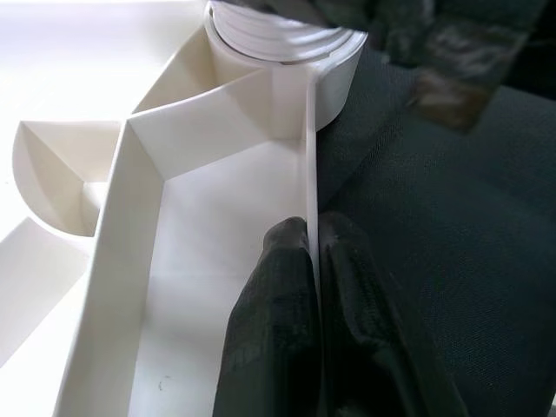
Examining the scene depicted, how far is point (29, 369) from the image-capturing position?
12.4cm

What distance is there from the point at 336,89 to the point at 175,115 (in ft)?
0.209

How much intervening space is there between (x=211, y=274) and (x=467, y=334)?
0.303 feet

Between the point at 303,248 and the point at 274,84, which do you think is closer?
the point at 303,248

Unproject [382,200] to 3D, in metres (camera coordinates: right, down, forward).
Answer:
(0.041, -0.004, 0.143)

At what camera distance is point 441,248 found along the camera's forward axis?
0.133m

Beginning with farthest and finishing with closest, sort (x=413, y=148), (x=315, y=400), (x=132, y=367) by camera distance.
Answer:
1. (x=413, y=148)
2. (x=132, y=367)
3. (x=315, y=400)

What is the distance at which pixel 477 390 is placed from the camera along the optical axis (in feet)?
0.366

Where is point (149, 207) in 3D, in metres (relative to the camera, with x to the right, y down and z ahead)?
(-0.053, -0.001, 0.143)

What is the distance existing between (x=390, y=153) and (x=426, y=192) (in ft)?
0.076

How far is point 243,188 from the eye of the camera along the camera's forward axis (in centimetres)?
15.6

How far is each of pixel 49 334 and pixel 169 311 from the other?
0.152ft

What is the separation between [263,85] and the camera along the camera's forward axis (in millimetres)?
131

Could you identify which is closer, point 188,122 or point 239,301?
point 239,301

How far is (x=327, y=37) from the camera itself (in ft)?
0.395

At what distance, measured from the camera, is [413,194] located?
144mm

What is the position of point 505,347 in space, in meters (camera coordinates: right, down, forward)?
(0.074, 0.046, 0.116)

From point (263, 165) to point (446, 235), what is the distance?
8.2cm

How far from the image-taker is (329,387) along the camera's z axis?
0.213ft

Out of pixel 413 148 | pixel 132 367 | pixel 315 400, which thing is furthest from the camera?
pixel 413 148

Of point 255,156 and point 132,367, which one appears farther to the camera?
point 255,156

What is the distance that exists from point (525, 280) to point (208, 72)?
14.5cm

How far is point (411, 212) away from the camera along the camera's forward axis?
5.53 inches
